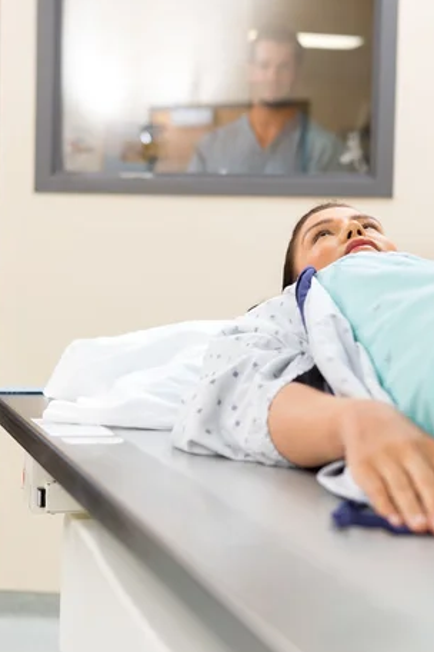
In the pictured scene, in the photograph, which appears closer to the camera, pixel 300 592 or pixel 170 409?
pixel 300 592

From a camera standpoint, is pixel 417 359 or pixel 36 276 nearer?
pixel 417 359

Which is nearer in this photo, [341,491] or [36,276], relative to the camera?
[341,491]

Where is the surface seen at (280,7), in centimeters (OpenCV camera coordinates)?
(18, -92, 322)

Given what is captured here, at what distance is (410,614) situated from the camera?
0.73 metres

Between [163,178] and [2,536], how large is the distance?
1150 mm

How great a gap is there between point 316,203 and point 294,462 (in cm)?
196

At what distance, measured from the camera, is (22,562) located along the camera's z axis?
327cm

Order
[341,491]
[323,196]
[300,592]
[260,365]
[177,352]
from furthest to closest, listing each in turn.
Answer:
[323,196] → [177,352] → [260,365] → [341,491] → [300,592]

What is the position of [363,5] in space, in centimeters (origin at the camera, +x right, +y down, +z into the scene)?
(42, -91, 317)

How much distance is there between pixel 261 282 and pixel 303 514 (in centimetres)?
219

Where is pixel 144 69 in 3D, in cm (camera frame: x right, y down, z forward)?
(-21, -76, 330)

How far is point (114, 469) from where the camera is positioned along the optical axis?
1248 mm

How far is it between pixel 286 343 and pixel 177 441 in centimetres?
21

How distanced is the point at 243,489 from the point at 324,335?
0.29 metres

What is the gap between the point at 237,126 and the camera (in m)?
3.27

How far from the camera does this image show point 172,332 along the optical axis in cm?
198

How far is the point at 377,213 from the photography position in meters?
3.15

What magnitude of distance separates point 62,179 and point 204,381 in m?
1.90

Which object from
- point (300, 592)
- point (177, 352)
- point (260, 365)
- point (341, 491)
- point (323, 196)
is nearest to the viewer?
point (300, 592)

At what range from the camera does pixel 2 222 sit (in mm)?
3213

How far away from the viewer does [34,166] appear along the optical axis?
3.21m

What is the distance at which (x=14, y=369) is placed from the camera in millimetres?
3247
